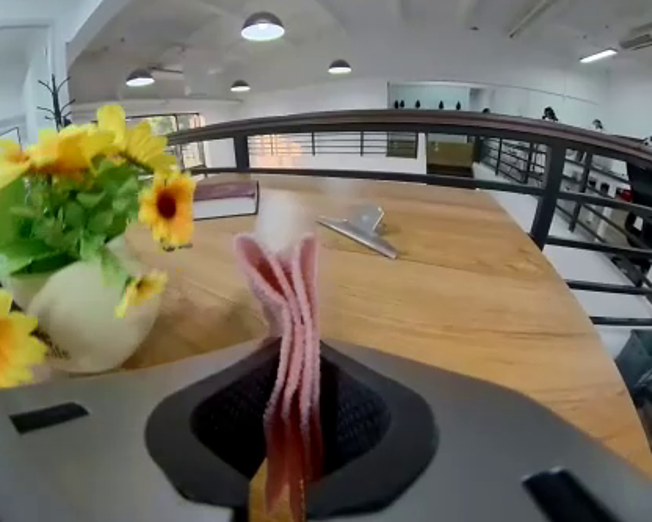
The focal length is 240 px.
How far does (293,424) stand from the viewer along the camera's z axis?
0.09m

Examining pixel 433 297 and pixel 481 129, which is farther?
pixel 481 129

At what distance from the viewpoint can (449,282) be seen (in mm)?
292

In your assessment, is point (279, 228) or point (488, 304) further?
point (279, 228)

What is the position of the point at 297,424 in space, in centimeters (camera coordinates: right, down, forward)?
(-1.1, 6.8, 9.1)

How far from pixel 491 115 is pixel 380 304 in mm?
802

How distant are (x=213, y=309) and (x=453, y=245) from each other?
369 mm

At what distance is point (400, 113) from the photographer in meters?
0.71

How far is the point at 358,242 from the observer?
0.39 meters

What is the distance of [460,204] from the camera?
0.55m

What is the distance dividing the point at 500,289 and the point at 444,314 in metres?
0.10

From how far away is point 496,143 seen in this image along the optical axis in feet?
13.06

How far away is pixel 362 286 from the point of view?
295 millimetres

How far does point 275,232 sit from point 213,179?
1.998 feet

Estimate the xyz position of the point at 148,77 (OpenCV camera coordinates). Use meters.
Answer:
(-3.065, -3.095, 2.678)

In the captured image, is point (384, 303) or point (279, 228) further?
point (279, 228)

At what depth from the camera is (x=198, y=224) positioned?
45.8 centimetres

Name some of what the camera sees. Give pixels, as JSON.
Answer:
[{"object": "folded pink cloth", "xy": [287, 300]}]
